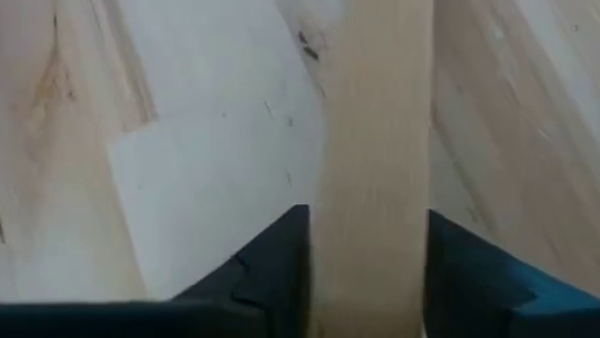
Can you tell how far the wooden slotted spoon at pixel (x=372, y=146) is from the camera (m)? 0.090 m
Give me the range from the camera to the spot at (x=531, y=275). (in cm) 6.6 cm
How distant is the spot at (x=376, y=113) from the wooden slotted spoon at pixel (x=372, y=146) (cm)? 0.8 cm
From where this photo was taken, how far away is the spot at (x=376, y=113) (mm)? 92 mm
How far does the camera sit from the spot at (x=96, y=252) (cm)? 13.4 cm
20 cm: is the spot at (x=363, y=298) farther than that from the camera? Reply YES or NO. NO
